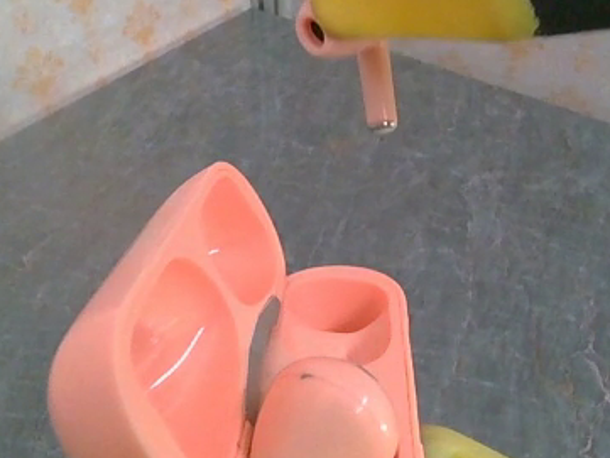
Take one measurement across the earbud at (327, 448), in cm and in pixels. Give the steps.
Actual size ≈ 1.5 cm
Endpoints: (250, 448), (396, 448)
Size in the image = 396 − 250 = 146 px
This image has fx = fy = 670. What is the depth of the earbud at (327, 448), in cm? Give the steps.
Depth = focal length × actual size / size in the image = 670 × 1.5 / 146 = 6.9 cm
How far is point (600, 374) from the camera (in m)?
0.44
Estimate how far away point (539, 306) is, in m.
0.48
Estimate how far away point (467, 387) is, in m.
0.43
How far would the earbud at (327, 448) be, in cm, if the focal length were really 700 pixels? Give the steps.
Depth = focal length × actual size / size in the image = 700 × 1.5 / 146 = 7.2 cm
